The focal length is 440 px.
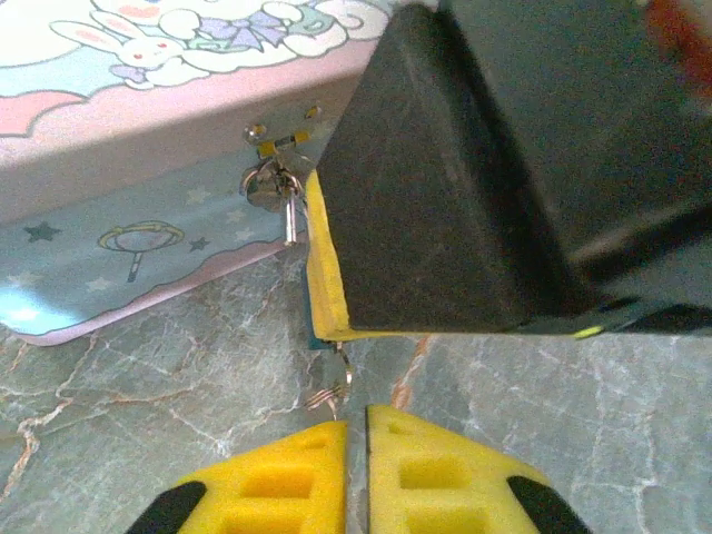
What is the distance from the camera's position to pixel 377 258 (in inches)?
2.78

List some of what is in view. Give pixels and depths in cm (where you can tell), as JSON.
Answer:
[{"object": "grey marbled table", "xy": [135, 389], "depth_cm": 13.2}, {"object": "metal hasp", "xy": [273, 184]}, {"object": "small wire ring", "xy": [334, 384]}]

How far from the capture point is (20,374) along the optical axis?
5.07 inches

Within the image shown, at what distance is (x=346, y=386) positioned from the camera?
0.466 ft

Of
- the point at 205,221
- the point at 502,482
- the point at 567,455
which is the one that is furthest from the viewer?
the point at 567,455

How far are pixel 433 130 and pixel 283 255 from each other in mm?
114

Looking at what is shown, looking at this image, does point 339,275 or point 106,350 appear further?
point 106,350

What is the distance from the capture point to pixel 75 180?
0.082 metres

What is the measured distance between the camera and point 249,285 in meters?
0.156

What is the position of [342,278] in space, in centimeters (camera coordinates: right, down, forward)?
(-0.2, 0.2, 8.0)

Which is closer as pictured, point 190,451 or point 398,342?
point 190,451

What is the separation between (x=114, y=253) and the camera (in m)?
0.110

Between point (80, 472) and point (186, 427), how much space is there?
29mm

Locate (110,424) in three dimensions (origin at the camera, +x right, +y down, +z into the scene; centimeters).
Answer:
(-7.0, 4.5, 12.6)

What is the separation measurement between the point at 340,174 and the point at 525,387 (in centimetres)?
11.3

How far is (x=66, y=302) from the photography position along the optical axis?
0.387 ft

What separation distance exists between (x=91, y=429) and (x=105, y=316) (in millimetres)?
33

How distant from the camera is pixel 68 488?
11.6 centimetres
